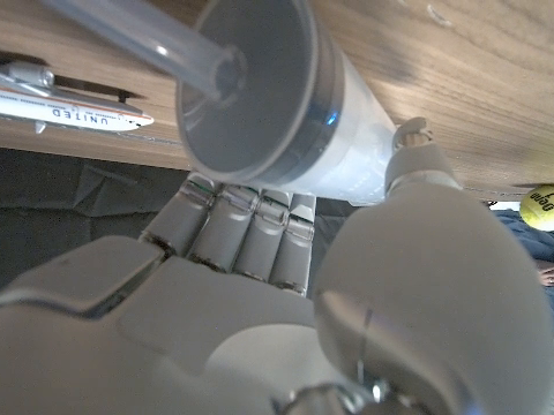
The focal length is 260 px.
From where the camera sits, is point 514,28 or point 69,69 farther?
point 69,69

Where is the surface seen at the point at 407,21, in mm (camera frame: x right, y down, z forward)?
(45, -59, 89)

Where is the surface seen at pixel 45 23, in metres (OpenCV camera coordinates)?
(-0.094, -0.069, 0.107)

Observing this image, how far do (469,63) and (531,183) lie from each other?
437 millimetres

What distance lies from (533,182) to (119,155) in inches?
25.58

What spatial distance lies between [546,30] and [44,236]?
26.11 inches

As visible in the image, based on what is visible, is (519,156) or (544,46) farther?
(519,156)

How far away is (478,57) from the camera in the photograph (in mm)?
105

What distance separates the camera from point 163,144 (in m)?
0.321

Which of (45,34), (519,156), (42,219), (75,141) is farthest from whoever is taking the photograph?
(42,219)

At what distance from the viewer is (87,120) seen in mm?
158

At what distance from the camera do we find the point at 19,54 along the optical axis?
5.17 inches

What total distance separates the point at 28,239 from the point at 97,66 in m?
0.506

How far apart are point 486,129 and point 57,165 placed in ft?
2.078

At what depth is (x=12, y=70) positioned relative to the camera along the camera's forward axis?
0.132m

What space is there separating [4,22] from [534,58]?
0.704 feet

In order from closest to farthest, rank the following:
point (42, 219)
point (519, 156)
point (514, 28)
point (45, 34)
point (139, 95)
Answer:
point (514, 28), point (45, 34), point (139, 95), point (519, 156), point (42, 219)

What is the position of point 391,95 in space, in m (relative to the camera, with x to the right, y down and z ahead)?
(0.064, -0.057, 0.144)

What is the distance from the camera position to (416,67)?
11.6cm

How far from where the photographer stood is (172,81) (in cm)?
14.9

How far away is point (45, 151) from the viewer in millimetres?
434

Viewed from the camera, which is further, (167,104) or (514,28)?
(167,104)

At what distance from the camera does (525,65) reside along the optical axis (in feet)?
0.356
